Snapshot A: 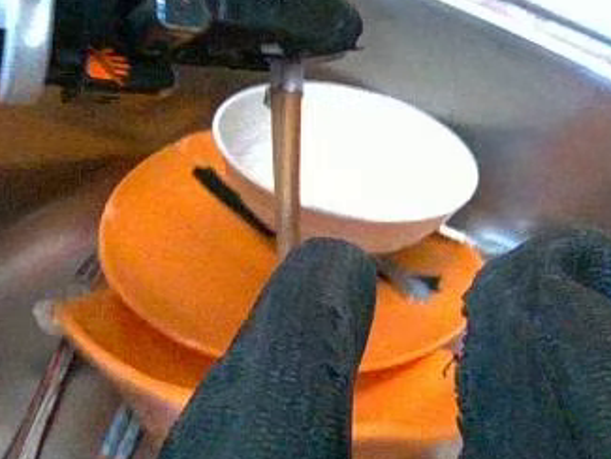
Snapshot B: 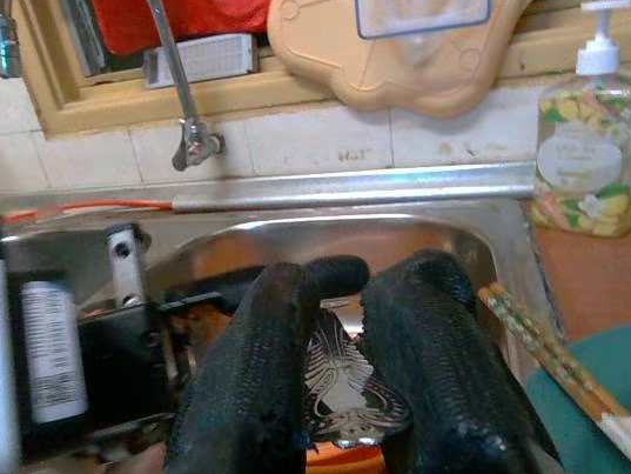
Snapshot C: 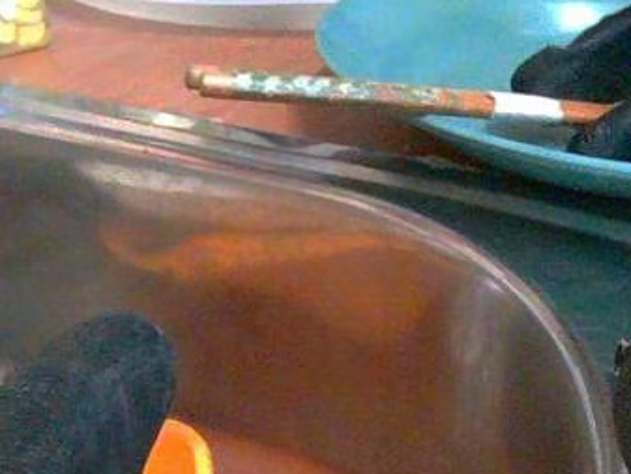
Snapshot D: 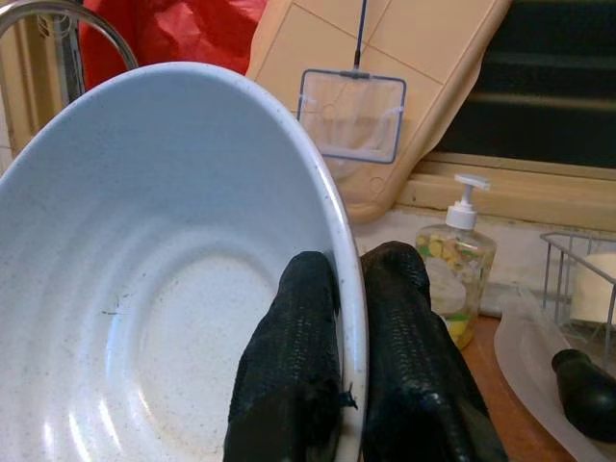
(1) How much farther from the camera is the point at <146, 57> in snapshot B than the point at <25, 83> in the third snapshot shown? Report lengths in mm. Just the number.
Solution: 297
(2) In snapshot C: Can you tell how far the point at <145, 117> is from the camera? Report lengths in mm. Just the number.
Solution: 310
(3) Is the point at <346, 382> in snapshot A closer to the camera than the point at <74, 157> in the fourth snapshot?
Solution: Yes
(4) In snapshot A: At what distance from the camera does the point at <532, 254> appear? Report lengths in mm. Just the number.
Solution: 88
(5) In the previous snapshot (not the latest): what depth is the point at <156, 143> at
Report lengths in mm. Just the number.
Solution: 295
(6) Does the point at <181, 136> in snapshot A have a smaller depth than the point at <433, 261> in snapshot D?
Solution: No
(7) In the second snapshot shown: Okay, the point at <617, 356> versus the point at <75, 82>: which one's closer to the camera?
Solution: point at <617, 356>
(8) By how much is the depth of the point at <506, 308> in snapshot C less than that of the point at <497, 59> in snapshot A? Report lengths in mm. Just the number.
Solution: 242
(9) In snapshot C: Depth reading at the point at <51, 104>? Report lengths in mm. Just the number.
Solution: 330
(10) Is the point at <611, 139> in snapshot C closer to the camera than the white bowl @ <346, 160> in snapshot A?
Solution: Yes
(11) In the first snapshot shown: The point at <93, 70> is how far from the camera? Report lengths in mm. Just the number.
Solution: 213
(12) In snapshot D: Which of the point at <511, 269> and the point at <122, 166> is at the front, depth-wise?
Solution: point at <122, 166>
